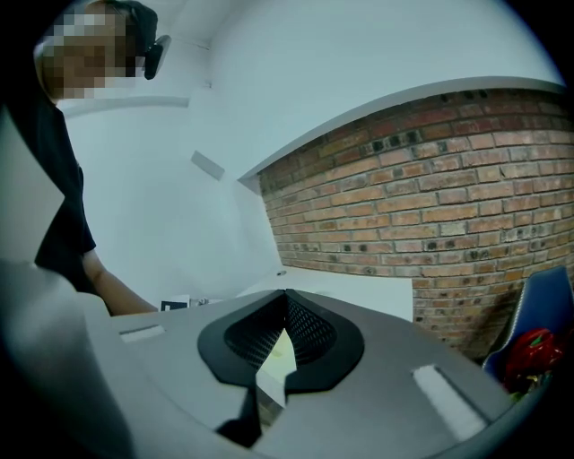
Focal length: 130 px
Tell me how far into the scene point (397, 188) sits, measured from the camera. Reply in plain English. Along the camera's viewing axis, point (397, 188) is 42.0 cm out.
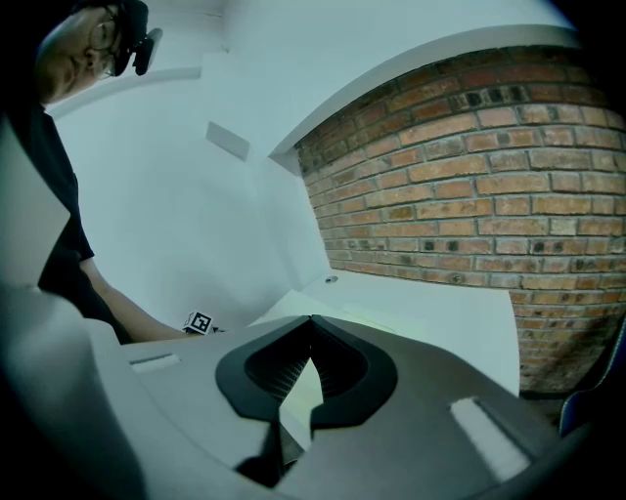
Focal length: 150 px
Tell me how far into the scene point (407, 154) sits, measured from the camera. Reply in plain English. Along the camera's viewing axis, point (407, 154) is 36.7 cm out.
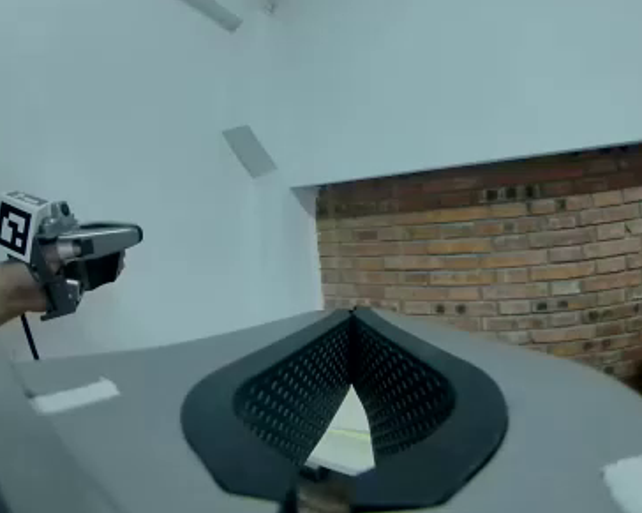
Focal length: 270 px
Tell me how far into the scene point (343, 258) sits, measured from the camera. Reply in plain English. Along the camera's viewing axis, point (343, 258) is 115.7 cm out.
